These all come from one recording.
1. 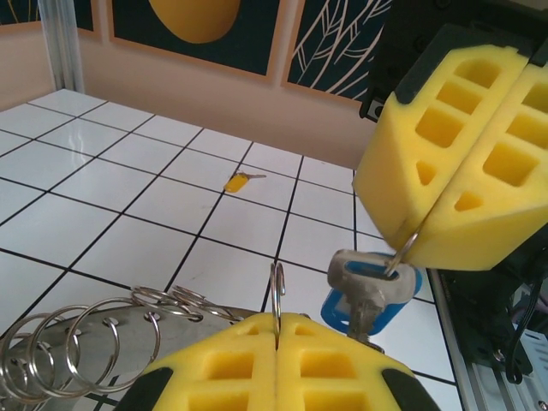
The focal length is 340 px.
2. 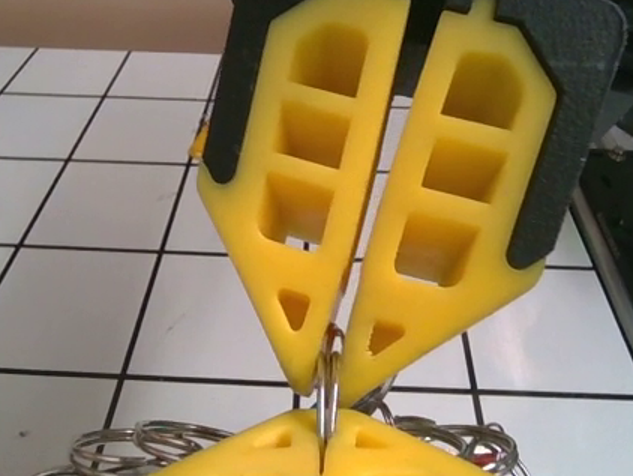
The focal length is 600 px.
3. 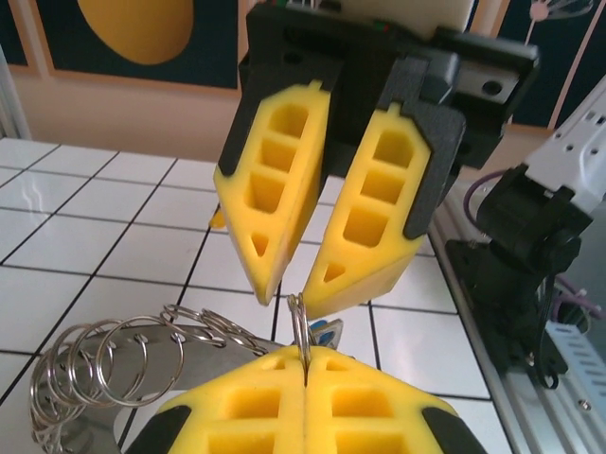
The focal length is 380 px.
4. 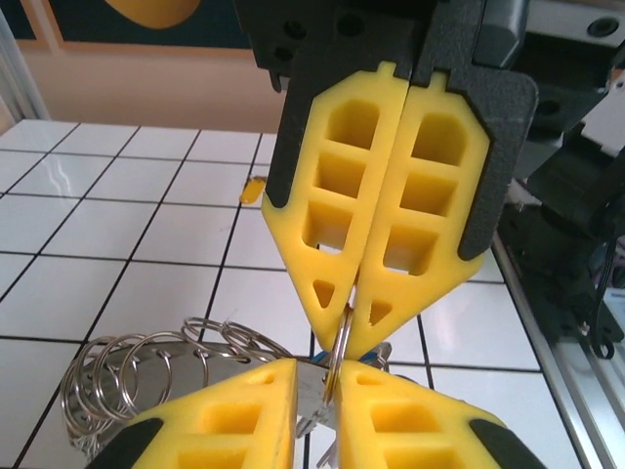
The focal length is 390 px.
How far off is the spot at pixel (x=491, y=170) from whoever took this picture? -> 82 mm.
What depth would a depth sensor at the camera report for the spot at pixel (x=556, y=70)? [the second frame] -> 85 mm.
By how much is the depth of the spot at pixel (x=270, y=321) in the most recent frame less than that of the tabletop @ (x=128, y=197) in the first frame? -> 89 mm.
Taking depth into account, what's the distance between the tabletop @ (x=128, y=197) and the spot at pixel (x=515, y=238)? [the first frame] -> 441 mm.
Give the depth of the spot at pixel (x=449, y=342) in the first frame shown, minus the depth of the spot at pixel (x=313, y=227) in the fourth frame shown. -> 265 mm.
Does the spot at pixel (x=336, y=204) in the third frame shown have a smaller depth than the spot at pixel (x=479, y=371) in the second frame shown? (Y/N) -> Y.
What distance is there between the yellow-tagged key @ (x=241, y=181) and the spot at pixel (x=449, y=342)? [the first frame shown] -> 350 mm.
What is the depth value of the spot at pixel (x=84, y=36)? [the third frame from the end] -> 672 mm.
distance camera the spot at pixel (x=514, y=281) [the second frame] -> 88 mm.
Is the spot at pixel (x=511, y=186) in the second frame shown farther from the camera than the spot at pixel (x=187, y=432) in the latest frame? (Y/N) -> Y.
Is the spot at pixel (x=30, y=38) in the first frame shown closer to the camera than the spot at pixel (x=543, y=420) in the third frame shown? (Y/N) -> N.
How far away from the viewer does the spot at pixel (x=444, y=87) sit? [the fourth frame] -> 83 mm.
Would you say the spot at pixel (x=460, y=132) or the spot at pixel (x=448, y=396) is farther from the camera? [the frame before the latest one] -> The spot at pixel (x=448, y=396).
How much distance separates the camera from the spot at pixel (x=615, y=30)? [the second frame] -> 84 mm.
